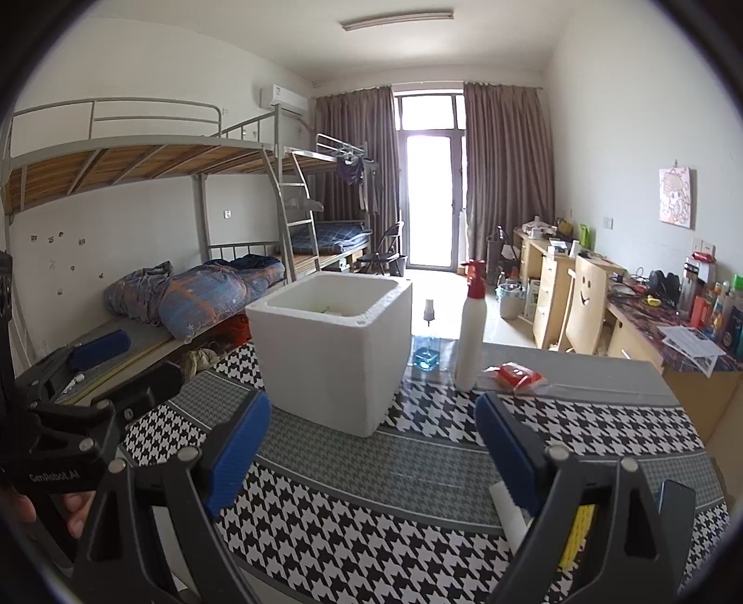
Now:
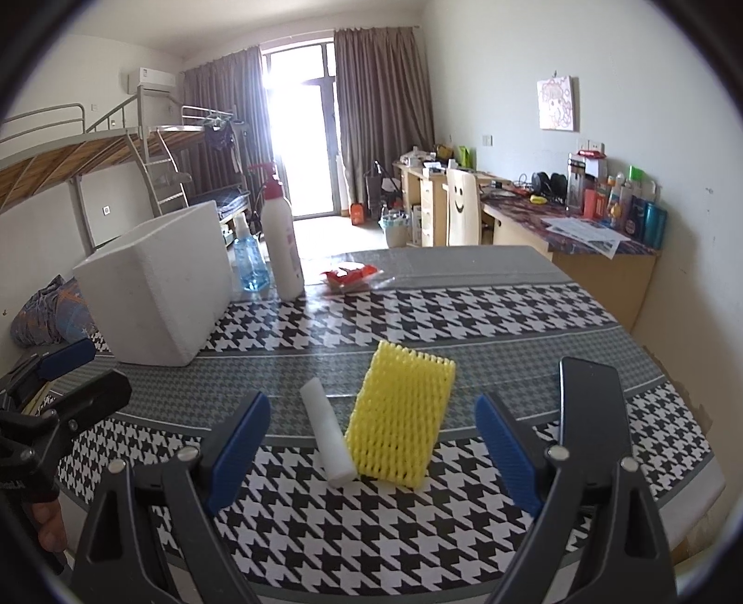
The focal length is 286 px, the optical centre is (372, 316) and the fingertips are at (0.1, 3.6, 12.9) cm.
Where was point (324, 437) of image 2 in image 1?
[513, 532]
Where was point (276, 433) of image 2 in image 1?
[468, 520]
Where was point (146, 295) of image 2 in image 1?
[357, 375]
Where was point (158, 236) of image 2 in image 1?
[380, 320]
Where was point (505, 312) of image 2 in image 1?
[632, 433]
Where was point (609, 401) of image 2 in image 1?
[685, 517]
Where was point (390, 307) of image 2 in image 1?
[551, 417]
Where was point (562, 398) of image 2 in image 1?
[659, 512]
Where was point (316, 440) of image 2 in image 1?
[504, 532]
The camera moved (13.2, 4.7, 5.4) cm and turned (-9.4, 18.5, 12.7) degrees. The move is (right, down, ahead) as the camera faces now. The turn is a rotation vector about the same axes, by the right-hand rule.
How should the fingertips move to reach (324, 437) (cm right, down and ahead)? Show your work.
Match in image 1: (513, 532)
Lens distortion: too large to triangulate
Depth ~ 19.1 cm
Right of the camera ~ -3.4 cm
Down from the camera ~ 8.7 cm
From the fingertips = (right, down, depth) - fingertips = (-3.4, 8.7, 19.1) - (0.1, 3.6, 12.9) = (-3.5, 5.1, 6.2) cm
Would closing now pinch that exact spot? no
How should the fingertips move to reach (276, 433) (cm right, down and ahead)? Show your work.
Match in image 1: (468, 520)
Lens distortion: too large to triangulate
Depth ~ 21.1 cm
Right of the camera ~ -7.8 cm
Down from the camera ~ 9.5 cm
From the fingertips = (right, down, depth) - fingertips = (-7.8, 9.5, 21.1) - (0.1, 3.6, 12.9) = (-7.9, 5.9, 8.2) cm
Would closing now pinch that exact spot? no
